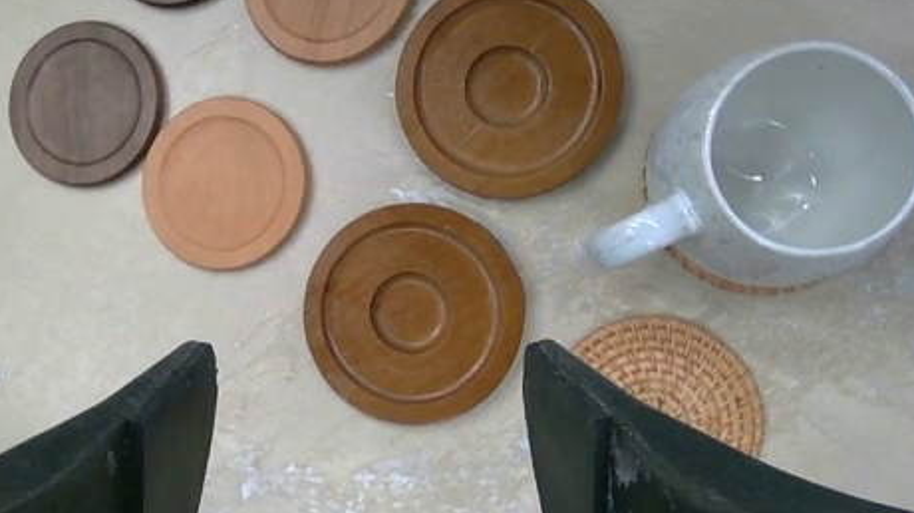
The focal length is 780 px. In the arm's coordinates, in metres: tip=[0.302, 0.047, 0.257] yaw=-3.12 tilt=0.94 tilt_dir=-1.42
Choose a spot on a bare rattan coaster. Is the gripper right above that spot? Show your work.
Bare rattan coaster: pixel (668, 360)
Where the gripper would land: (458, 320)
Gap right in the picture ≈ 0.099 m
Gap up in the picture ≈ -0.019 m
Picture right, in the arm's axes = (cos(yaw), sin(yaw)) = (cos(-3.12), sin(-3.12)) = (-1.000, -0.022)
Picture up, in the arm's axes = (-sin(yaw), cos(yaw)) = (0.022, -1.000)
Move = gap right × picture right + gap up × picture up = 0.099 × (-1.000, -0.022) + (-0.019) × (0.022, -1.000) = (-0.099, 0.017) m
Target = tip + move = (0.302, 0.047) + (-0.099, 0.017) = (0.203, 0.064) m
Distance to move = √((-0.099)² + 0.017²) = 0.100 m
Lined up (within 0.02 m)? 0.100 ≥ 0.02, so no
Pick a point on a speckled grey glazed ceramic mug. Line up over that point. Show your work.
Speckled grey glazed ceramic mug: pixel (787, 166)
Where the gripper would land: (458, 320)
Gap right in the picture ≈ 0.152 m
Gap up in the picture ≈ 0.072 m
Picture right, in the arm's axes = (cos(yaw), sin(yaw)) = (cos(-3.12), sin(-3.12)) = (-1.000, -0.022)
Picture up, in the arm's axes = (-sin(yaw), cos(yaw)) = (0.022, -1.000)
Move = gap right × picture right + gap up × picture up = 0.152 × (-1.000, -0.022) + 0.072 × (0.022, -1.000) = (-0.150, -0.075) m
Target = tip + move = (0.302, 0.047) + (-0.150, -0.075) = (0.152, -0.028) m
Distance to move = √((-0.150)² + (-0.075)²) = 0.168 m
Lined up to begin with (within 0.02 m)? 0.168 ≥ 0.02, so no
